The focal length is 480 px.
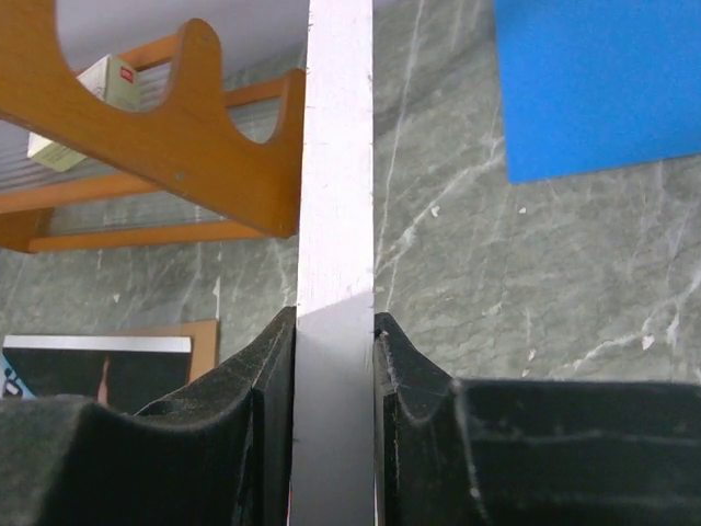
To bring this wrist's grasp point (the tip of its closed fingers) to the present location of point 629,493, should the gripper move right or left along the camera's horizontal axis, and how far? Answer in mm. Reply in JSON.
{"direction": "right", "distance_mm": 20}

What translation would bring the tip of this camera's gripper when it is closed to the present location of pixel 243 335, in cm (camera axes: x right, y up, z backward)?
(-11.0, -5.9, -35.6)

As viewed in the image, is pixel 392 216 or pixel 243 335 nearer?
pixel 392 216

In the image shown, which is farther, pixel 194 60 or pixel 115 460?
pixel 194 60

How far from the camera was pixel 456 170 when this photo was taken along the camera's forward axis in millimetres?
430

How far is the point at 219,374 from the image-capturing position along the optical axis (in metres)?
0.09

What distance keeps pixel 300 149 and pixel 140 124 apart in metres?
0.20

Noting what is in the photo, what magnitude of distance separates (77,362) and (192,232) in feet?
0.82

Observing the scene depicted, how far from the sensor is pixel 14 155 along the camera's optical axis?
0.51 m

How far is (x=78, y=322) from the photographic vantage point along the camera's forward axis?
0.65 m

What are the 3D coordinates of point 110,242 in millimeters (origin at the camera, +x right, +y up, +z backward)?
(-318, 27, -631)

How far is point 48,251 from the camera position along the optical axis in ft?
2.31

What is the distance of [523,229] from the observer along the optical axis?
0.39m

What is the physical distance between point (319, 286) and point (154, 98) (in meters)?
0.36

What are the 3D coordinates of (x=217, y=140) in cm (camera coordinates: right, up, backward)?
(-11.4, 10.5, -40.9)

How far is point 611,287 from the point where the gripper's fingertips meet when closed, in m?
0.28

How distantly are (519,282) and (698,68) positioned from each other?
8.08 inches

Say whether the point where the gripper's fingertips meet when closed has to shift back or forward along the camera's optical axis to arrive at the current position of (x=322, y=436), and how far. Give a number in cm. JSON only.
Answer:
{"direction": "back", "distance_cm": 3.3}

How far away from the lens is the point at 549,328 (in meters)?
0.36

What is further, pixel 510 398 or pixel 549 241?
pixel 549 241

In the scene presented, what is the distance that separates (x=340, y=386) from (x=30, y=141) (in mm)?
456

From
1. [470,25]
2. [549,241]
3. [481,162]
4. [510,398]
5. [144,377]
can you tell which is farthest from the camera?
[144,377]

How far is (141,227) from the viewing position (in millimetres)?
632

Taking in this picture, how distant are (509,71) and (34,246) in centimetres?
70.0

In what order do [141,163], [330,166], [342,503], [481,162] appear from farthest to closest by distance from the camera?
[481,162]
[141,163]
[330,166]
[342,503]

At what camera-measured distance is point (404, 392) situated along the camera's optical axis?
8.1cm

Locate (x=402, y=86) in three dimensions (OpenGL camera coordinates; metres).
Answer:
(0.053, 0.180, -0.481)
